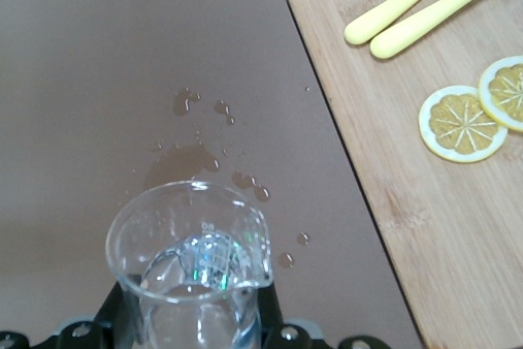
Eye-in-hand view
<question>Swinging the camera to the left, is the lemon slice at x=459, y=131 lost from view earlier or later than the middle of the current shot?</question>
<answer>earlier</answer>
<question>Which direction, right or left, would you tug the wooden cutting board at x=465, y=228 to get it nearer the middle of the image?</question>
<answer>left</answer>
